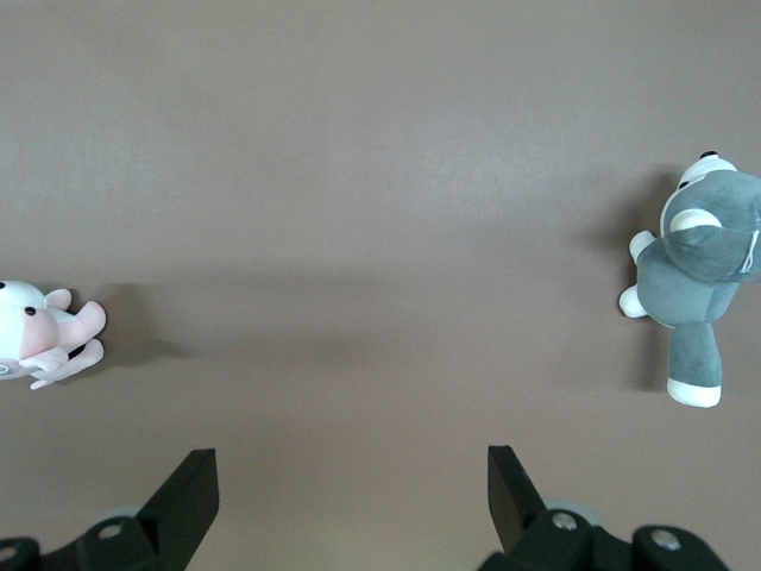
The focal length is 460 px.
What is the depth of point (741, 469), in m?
0.629
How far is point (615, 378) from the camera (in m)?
0.622
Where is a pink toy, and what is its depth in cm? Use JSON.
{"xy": [41, 333], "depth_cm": 53.6}
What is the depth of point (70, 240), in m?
0.639
